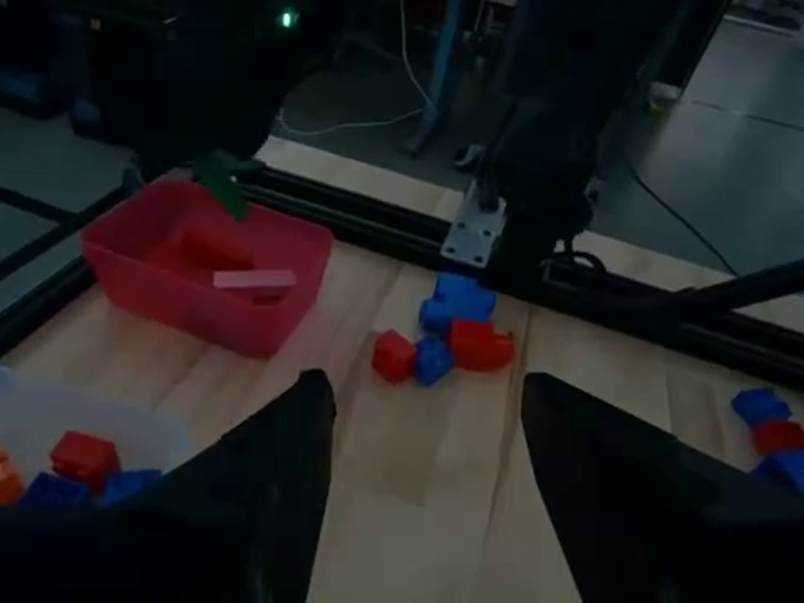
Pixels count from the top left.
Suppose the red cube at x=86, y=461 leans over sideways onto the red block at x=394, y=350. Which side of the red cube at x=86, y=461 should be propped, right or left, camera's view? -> Right
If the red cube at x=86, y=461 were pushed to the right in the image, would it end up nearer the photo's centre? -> Yes
